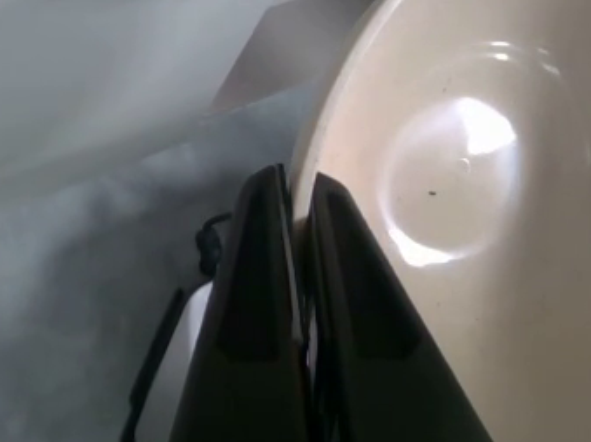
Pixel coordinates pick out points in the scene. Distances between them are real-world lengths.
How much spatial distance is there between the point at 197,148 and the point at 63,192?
20.0 centimetres

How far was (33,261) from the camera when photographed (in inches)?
28.72

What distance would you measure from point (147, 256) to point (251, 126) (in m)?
0.253

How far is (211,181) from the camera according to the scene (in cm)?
83.4

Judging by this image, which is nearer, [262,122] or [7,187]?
[7,187]

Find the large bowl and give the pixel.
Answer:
(567,209)

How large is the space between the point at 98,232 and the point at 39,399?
0.231m

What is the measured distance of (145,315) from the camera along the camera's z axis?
0.781 meters

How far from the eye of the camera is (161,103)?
0.490 m

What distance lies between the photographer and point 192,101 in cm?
53.3

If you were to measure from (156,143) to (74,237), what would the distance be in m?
0.206

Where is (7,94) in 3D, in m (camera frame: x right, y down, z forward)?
(-0.167, -0.073, 0.318)

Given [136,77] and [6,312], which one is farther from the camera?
[6,312]

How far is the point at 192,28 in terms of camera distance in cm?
35.1

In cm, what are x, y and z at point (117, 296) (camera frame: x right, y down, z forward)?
(-24.4, 10.4, 76.8)

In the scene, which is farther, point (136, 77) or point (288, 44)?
point (288, 44)

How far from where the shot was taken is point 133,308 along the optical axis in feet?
2.541

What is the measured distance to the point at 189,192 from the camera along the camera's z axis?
2.689ft
